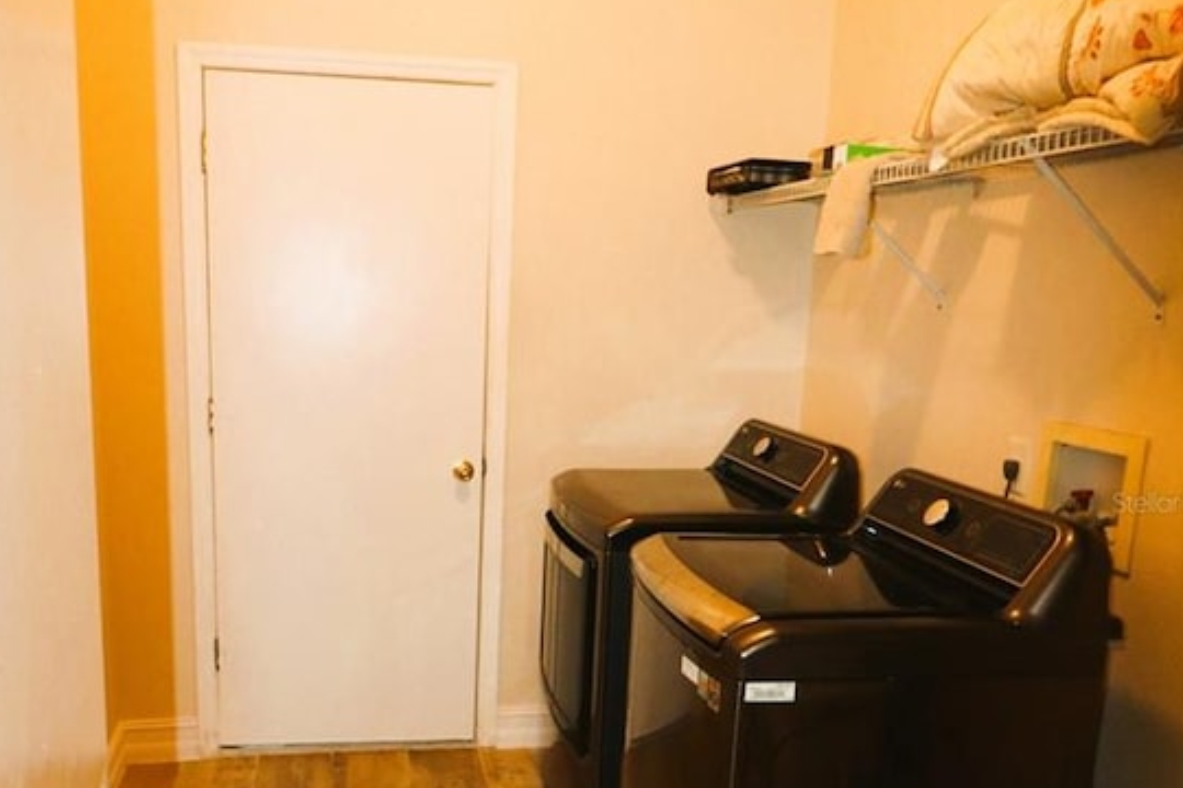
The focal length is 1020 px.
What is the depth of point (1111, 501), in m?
1.889
